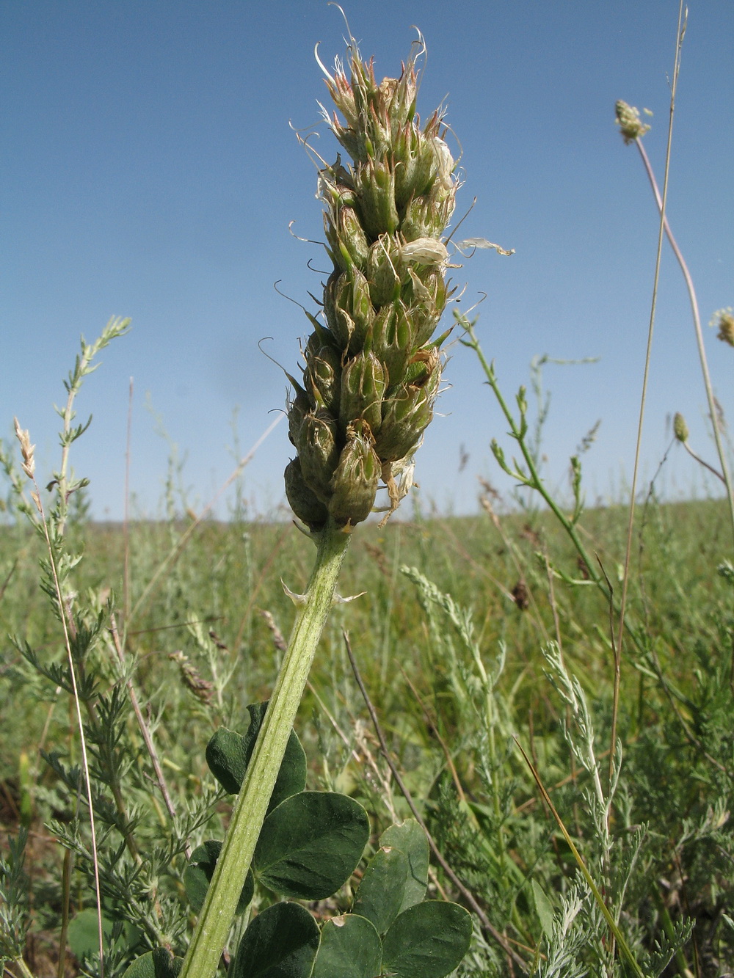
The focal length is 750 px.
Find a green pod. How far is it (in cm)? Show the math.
Location: (354, 480)
Endpoints: (346, 524), (365, 432)
Apparent size = √((365 - 346)² + (524 - 432)²) = 94 px
Physical size ≈ 1.6 cm
Depth = focal length × physical size / apparent size = 750 × 1.6 / 94 = 12.8 cm
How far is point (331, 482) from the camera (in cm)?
13.3
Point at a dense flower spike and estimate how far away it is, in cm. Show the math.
Location: (372, 302)
Endpoints: (349, 525), (411, 59)
Apparent size = √((411 - 349)² + (525 - 59)²) = 470 px
Physical size ≈ 8.7 cm
Depth = focal length × physical size / apparent size = 750 × 8.7 / 470 = 13.9 cm
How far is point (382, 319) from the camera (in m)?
0.13
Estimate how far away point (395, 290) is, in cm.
13.5
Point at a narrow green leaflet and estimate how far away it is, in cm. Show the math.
Location: (311, 844)
Endpoints: (263, 883), (360, 804)
Apparent size = √((360 - 263)² + (883 - 804)²) = 125 px
Physical size ≈ 2.3 cm
Depth = focal length × physical size / apparent size = 750 × 2.3 / 125 = 13.8 cm
